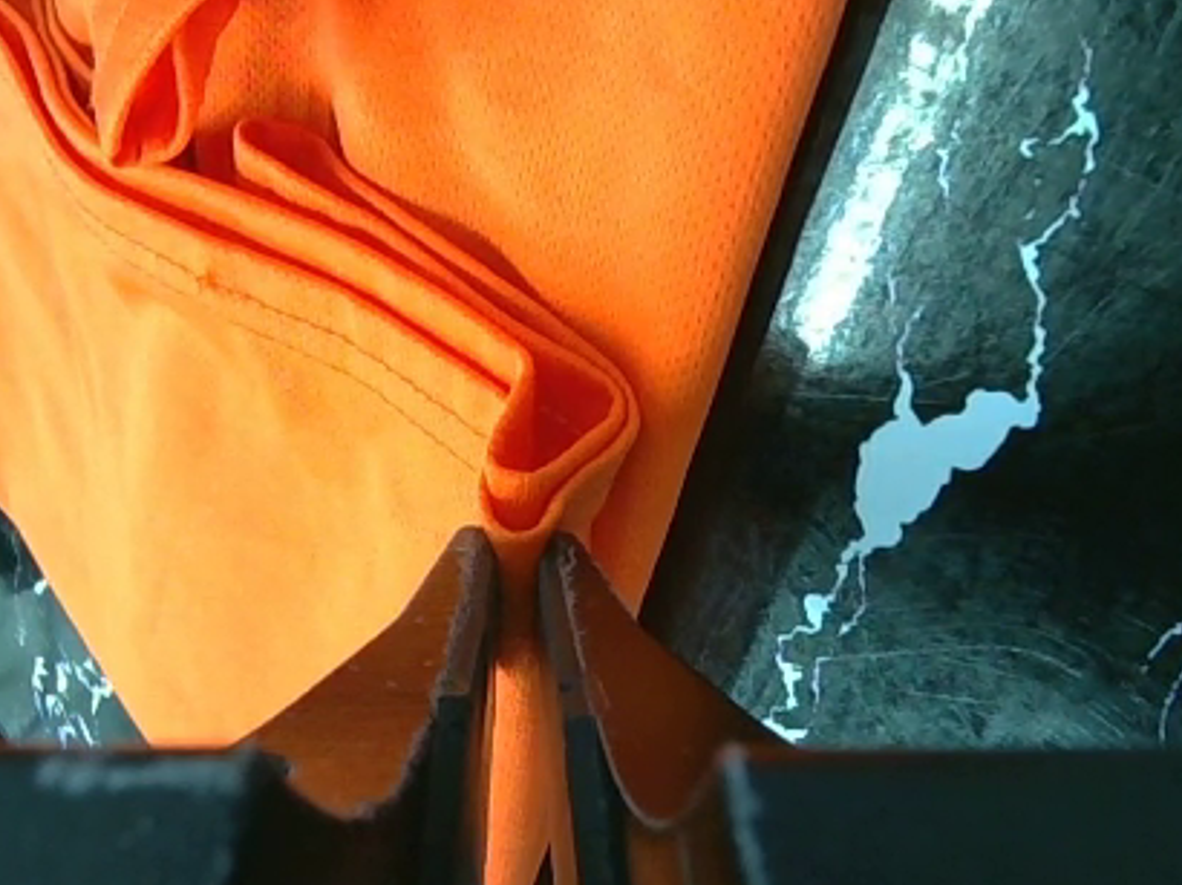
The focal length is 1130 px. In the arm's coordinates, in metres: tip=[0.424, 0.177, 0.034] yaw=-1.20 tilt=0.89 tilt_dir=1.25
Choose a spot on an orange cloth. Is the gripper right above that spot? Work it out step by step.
Orange cloth: pixel (384, 33)
Spot straight below the gripper: (514, 551)
Gap right in the image ~ -0.042 m
Gap up in the image ~ 0.063 m
Image right, in the arm's axes = (cos(yaw), sin(yaw)) = (cos(-1.20), sin(-1.20)) = (0.362, -0.932)
Image up, in the arm's axes = (-sin(yaw), cos(yaw)) = (0.932, 0.362)
Move = gap right * image right + gap up * image up = -0.042 * (0.362, -0.932) + 0.063 * (0.932, 0.362) = (0.044, 0.062) m
New position = tip + move = (0.424, 0.177) + (0.044, 0.062) = (0.468, 0.239) m
Length of the move = sqrt(0.044**2 + 0.062**2) = 0.076 m
Lined up (within 0.02 m)? 0.076 >= 0.02, so no
